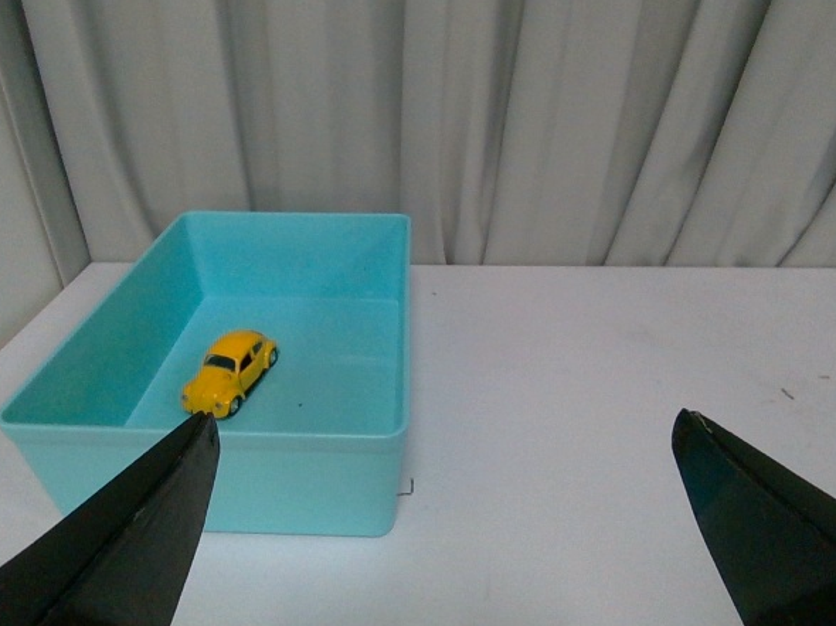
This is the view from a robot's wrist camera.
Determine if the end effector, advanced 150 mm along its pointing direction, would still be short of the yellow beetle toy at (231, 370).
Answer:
yep
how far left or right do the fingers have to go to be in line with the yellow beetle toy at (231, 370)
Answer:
Probably 13.1 cm left.
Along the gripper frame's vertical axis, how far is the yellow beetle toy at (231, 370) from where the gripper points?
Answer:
Move the gripper 20.6 cm down.
